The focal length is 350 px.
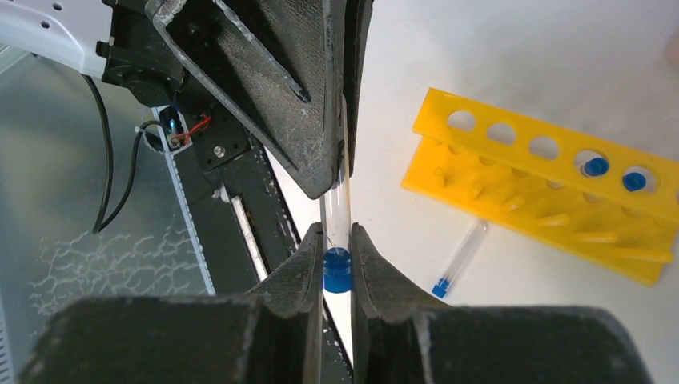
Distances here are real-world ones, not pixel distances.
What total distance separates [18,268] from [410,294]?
65.9cm

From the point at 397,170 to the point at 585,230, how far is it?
0.592 ft

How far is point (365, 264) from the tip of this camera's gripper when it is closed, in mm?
52

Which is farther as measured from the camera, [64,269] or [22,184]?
[22,184]

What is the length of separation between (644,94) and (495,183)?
158 millimetres

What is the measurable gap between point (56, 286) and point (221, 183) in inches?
11.61

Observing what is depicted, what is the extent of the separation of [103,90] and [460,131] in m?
0.517

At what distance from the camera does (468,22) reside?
1.223ft

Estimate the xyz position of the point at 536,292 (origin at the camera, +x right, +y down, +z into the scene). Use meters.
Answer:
(0.180, 0.094, 0.319)

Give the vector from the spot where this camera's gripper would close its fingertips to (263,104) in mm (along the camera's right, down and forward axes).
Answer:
(-27, -49, -22)

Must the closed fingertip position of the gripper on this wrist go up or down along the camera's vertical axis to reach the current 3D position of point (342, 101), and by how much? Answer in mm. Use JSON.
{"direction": "up", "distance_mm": 49}

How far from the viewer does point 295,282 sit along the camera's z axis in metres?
0.086

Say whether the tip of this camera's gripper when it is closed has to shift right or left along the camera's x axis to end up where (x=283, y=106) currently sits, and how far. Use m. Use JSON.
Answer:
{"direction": "left", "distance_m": 0.020}

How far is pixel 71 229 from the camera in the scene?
1.602 feet

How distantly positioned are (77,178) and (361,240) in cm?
54.9

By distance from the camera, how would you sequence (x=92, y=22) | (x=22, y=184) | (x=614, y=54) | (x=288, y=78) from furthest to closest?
(x=22, y=184) > (x=614, y=54) > (x=92, y=22) > (x=288, y=78)

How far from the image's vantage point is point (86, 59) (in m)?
0.298

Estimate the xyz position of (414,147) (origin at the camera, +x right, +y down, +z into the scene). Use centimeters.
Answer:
(7.7, -4.8, 37.0)

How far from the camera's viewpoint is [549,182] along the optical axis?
0.317 metres

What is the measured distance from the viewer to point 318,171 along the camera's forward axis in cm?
12.8

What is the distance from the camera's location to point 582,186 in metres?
0.243

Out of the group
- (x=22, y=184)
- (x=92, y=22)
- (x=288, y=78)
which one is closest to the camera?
(x=288, y=78)

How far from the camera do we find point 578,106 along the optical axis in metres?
0.331

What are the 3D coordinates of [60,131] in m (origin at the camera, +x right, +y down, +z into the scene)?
(-0.433, -0.093, 0.524)

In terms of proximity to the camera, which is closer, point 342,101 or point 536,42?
point 342,101

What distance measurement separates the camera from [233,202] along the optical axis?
0.420 meters

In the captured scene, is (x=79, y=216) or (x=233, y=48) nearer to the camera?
(x=233, y=48)
